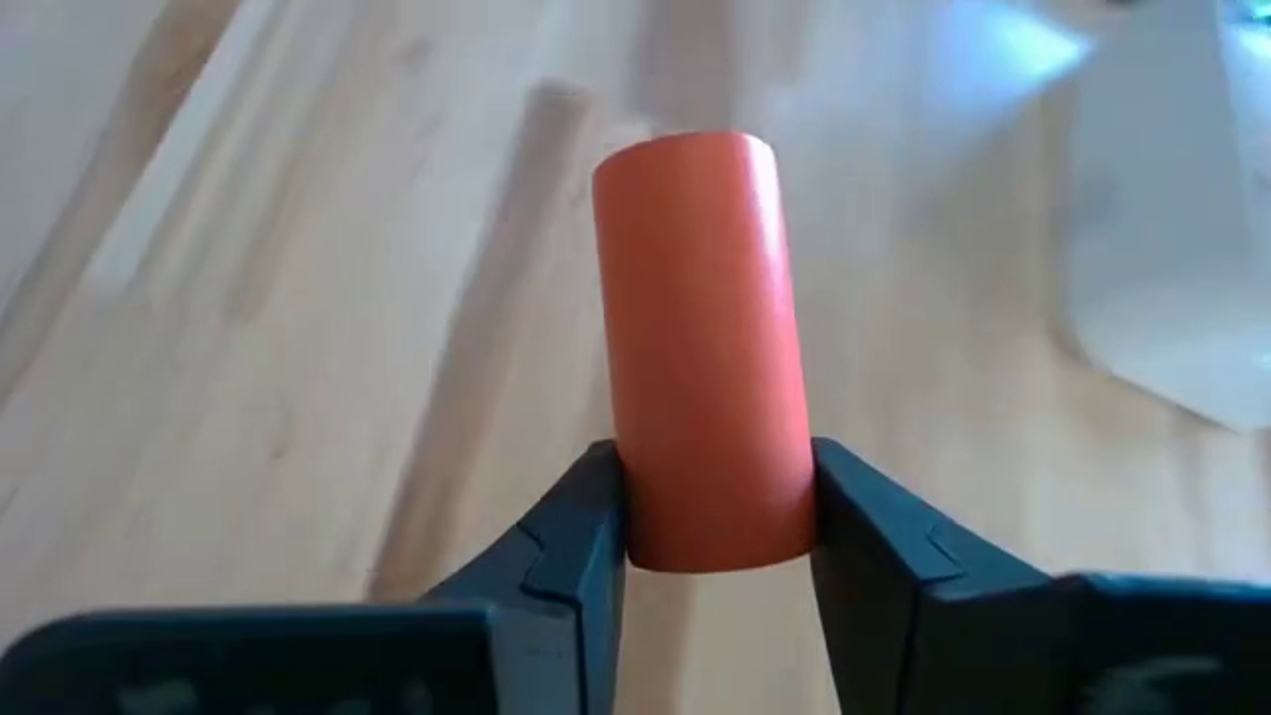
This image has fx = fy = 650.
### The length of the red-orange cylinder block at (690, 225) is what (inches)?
2.4 inches

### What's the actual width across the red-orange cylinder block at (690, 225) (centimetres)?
2.8 centimetres

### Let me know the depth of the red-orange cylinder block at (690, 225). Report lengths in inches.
3.6 inches

